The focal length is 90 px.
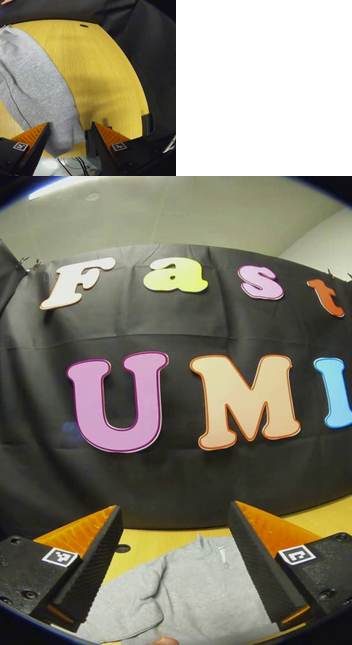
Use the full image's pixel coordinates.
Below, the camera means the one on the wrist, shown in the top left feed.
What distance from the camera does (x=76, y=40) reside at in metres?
0.30

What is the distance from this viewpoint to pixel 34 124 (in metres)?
0.12

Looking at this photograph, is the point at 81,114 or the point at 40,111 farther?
the point at 81,114

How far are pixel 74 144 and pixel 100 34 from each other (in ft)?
1.73

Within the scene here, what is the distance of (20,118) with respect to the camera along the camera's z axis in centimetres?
11.3

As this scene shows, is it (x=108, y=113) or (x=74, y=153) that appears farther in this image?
(x=108, y=113)

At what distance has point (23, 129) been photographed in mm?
108

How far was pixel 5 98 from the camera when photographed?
117mm

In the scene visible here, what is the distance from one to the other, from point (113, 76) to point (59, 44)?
217 millimetres

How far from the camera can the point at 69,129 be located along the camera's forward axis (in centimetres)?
13.0

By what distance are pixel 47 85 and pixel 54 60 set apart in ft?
0.31

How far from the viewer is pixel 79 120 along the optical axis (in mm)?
156

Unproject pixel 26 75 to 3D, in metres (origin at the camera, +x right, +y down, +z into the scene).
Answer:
(-0.130, -0.031, 0.156)

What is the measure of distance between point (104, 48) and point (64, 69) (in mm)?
207

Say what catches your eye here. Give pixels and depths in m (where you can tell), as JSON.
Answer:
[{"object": "black block", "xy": [147, 124]}, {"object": "yellow wooden table", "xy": [93, 69], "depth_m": 0.238}, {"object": "cuff", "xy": [66, 138], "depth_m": 0.121}]

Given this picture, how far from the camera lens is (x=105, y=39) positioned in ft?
1.23

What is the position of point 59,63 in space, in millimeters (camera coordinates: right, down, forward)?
(-72, -72, 213)

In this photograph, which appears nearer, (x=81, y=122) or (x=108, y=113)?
(x=81, y=122)
